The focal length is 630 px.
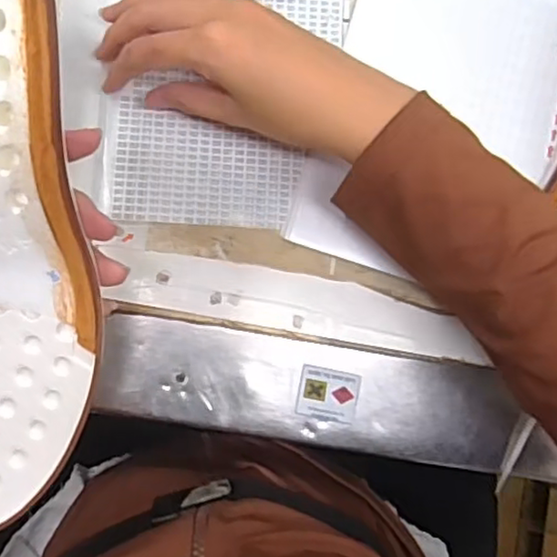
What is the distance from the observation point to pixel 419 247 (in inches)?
12.98

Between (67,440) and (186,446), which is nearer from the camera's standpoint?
(67,440)

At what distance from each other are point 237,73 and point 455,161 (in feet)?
0.378

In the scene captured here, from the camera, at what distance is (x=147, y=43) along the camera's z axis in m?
0.309

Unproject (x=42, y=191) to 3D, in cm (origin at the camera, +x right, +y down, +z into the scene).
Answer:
(-8.6, -3.2, 21.9)

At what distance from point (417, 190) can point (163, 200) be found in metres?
0.149

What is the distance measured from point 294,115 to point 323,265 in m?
0.109

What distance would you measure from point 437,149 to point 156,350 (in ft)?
0.679

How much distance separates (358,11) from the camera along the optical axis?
0.396 meters

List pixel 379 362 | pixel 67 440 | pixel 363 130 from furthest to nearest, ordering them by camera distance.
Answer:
pixel 379 362
pixel 363 130
pixel 67 440

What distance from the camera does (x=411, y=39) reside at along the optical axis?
0.401m

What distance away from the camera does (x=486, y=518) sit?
58.5cm

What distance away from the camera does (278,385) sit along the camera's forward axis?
1.349 feet

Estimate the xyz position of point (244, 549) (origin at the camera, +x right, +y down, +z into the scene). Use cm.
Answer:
(-1.9, 13.4, 33.6)

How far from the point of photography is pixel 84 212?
0.251m

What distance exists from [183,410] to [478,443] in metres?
0.187

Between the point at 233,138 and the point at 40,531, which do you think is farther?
the point at 40,531

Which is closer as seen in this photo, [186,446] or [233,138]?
[233,138]

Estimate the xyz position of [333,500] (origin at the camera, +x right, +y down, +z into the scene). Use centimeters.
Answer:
(3.2, 14.0, 43.1)

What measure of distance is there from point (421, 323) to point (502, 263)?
97 millimetres

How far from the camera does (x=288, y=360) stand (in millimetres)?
412

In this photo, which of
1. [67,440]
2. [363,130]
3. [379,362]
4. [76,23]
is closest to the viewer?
[67,440]

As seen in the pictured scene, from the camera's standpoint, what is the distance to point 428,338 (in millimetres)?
401
